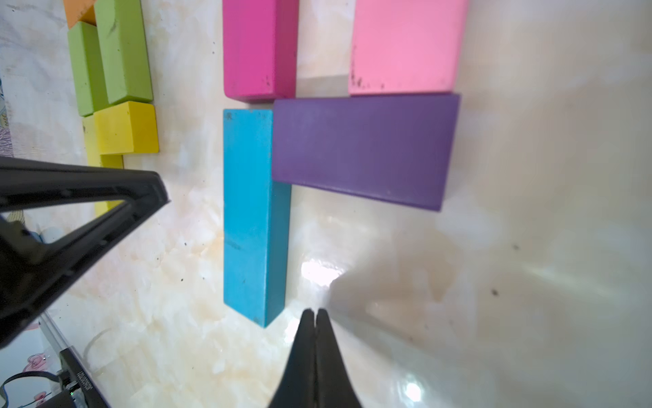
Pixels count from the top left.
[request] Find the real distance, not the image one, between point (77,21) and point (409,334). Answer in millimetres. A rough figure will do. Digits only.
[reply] 282
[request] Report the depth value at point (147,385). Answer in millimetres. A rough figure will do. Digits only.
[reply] 221
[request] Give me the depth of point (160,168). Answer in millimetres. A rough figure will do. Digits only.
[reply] 160
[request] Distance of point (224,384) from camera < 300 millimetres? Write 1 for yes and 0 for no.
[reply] 1
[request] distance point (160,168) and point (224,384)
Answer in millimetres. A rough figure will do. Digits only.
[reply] 143
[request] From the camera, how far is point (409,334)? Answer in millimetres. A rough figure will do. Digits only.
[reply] 85
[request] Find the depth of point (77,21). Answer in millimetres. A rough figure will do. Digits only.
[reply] 167
